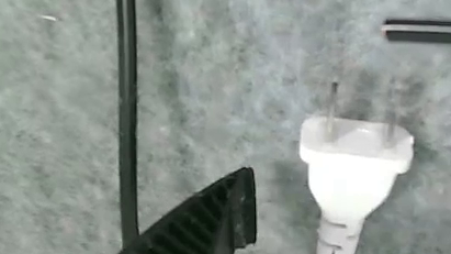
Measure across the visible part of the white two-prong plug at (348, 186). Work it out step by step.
Real size ~ 2.2 cm
Edges: (300, 157), (379, 205)
Apparent size = sqrt((379 - 300)**2 + (205 - 157)**2) = 92 px
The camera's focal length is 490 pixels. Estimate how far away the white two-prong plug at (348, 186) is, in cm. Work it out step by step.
Depth = focal length * real size / apparent size = 490 * 2.2 / 92 = 11.7 cm
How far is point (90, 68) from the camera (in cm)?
12.9
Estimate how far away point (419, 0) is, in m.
0.099
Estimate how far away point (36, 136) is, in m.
0.144
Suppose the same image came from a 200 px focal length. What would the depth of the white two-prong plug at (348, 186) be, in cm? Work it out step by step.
Depth = focal length * real size / apparent size = 200 * 2.2 / 92 = 4.8 cm
